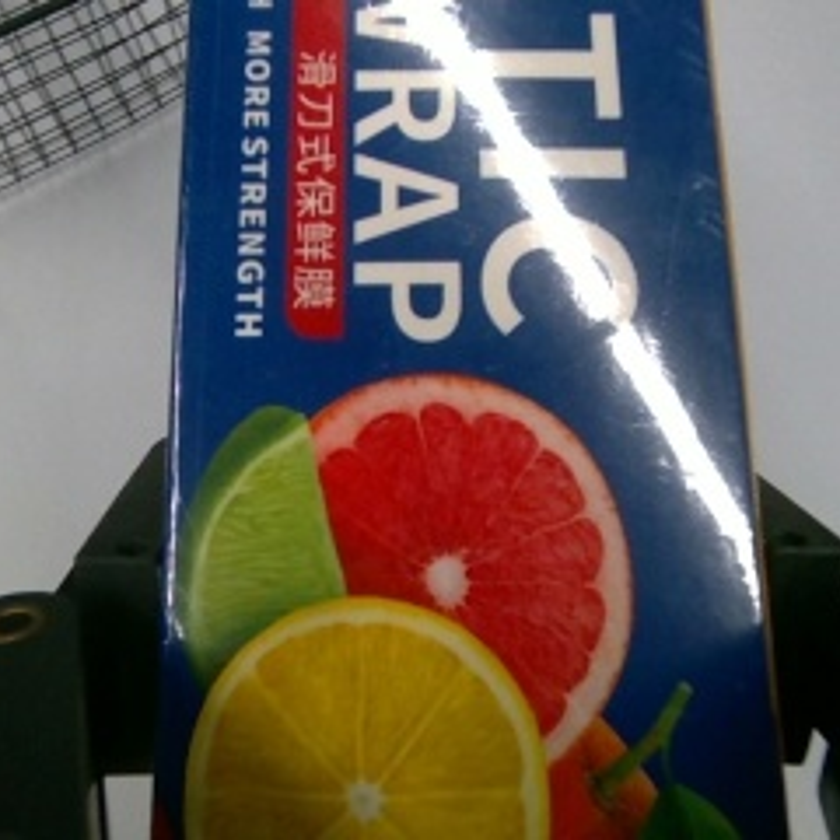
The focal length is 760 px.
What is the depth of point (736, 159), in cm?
32.2
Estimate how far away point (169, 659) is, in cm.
5.9
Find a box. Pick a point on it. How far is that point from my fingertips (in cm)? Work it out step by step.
Where the fingertips would meet: at (423, 464), depth ≈ 11.2 cm
Box: at (463, 603), depth ≈ 5.9 cm
Ahead = object depth − fingertip depth = 5.9 − 11.2 = -5.3 cm
Right of the fingertips ≈ -0.1 cm
Down from the fingertips ≈ 0.8 cm
Straight-line distance = √(ahead² + right² + down²) = √((-5.3)² + (-0.1)² + 0.8²) = 5.4 cm
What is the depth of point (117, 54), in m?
0.324
